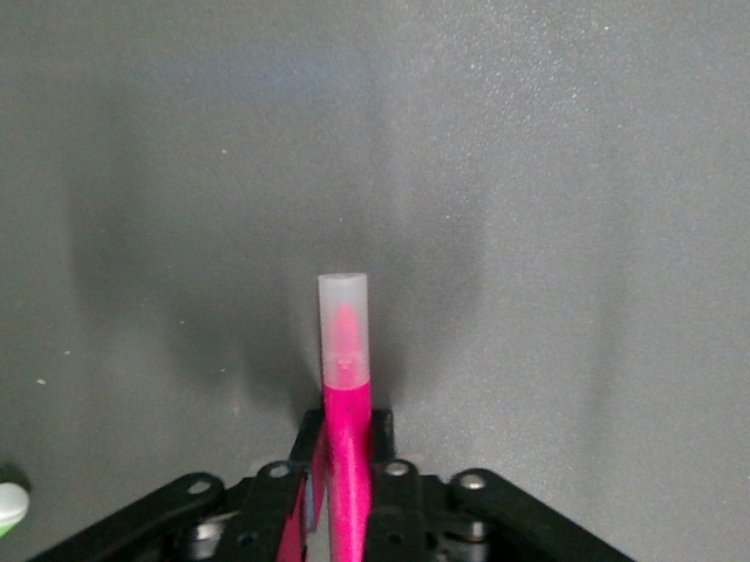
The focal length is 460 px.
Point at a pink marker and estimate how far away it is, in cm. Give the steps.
Pixel: (342, 292)
Endpoints: (326, 418), (370, 417)
Span in pixels = √((370 - 326)² + (418 - 417)²) = 44 px
Real span ≈ 1.5 cm
Depth = focal length × real span / span in pixels = 460 × 1.5 / 44 = 15.7 cm
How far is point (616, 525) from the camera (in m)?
0.162
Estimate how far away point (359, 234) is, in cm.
14.7
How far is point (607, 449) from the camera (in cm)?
15.8
